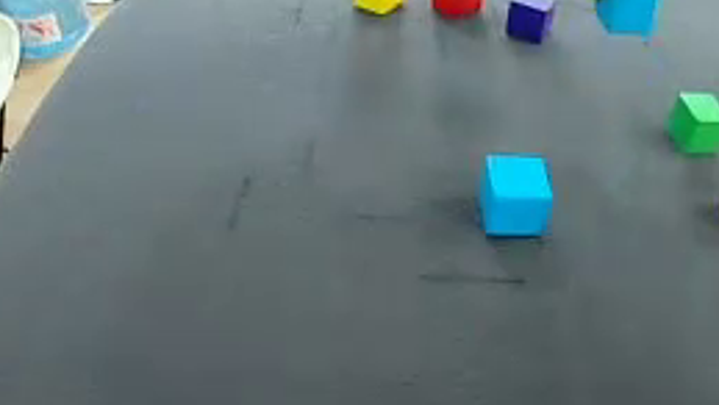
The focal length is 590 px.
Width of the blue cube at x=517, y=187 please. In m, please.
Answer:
0.035m.
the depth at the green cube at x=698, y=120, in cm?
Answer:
32.2cm.
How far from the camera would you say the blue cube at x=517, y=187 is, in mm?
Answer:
284mm.
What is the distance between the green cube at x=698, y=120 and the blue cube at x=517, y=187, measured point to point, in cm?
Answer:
15.1cm.
